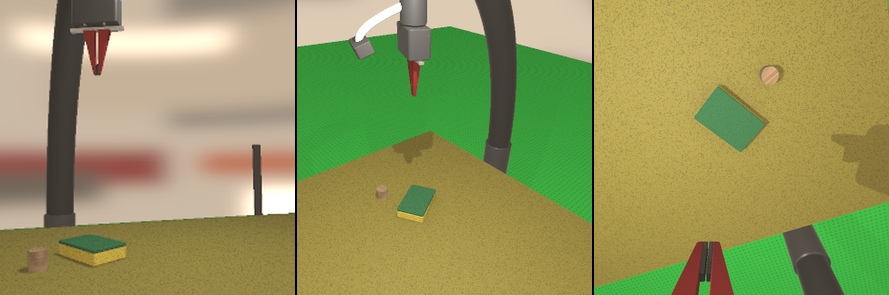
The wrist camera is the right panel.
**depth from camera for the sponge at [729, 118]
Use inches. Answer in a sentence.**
In this image, the depth of the sponge at [729, 118] is roughly 15.3 in.

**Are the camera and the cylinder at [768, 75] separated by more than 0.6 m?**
No

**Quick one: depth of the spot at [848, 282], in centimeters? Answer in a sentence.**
The z-distance from the camera to the spot at [848, 282] is 170.4 cm.

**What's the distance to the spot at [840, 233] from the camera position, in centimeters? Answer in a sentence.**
In this image, the depth of the spot at [840, 233] is roughly 152.0 cm.

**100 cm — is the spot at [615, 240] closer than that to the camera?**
Yes

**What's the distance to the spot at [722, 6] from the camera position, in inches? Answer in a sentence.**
The spot at [722, 6] sits 13.7 in from the camera.

